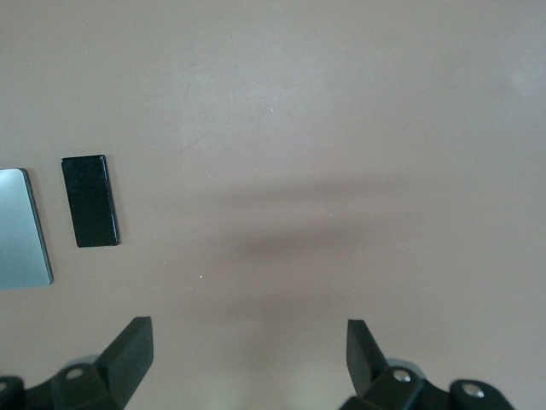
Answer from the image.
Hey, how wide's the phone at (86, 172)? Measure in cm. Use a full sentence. The breadth of the phone at (86, 172) is about 7.5 centimetres.
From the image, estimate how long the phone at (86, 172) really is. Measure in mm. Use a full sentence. The estimate for the length of the phone at (86, 172) is 155 millimetres.
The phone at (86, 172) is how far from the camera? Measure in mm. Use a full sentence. The phone at (86, 172) lies at roughly 546 millimetres from the camera.
